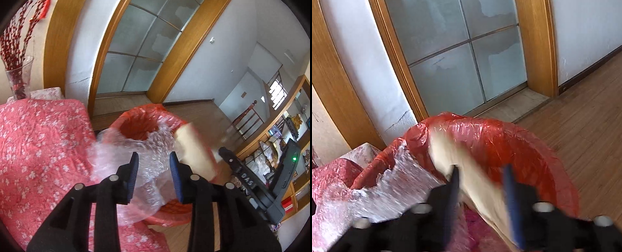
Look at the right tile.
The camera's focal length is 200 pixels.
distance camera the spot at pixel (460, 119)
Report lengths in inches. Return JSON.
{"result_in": 12.3}

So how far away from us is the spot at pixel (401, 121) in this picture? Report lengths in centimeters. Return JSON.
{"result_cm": 95.1}

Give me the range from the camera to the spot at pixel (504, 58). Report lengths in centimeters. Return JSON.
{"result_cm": 145.8}

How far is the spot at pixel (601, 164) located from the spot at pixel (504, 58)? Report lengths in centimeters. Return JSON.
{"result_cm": 102.8}

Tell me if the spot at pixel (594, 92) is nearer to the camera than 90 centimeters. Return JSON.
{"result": false}

